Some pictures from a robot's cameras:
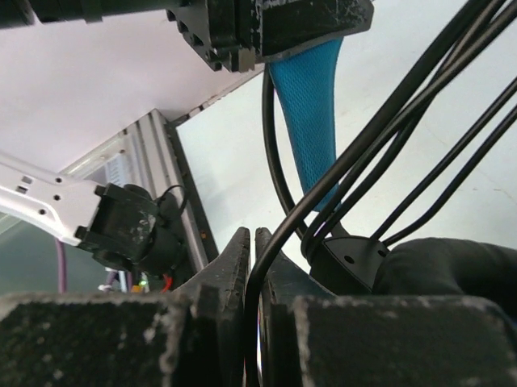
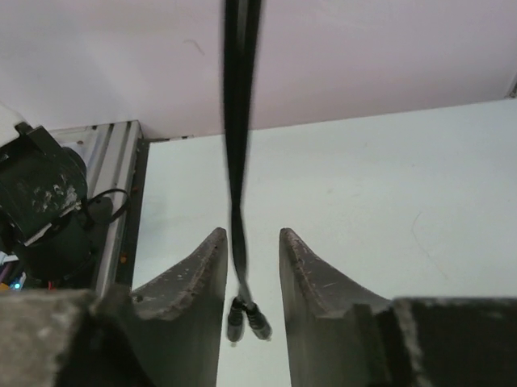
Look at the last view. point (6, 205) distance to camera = 9.8 in
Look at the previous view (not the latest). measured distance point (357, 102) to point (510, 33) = 7.8 in
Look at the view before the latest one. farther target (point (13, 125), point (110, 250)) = Point (13, 125)
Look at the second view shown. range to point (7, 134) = 10.4 in
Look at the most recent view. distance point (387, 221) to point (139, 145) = 15.6 in
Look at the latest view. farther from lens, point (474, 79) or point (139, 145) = Point (474, 79)
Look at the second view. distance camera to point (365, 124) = 22.0 in
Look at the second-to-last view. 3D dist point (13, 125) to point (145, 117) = 8.7 in
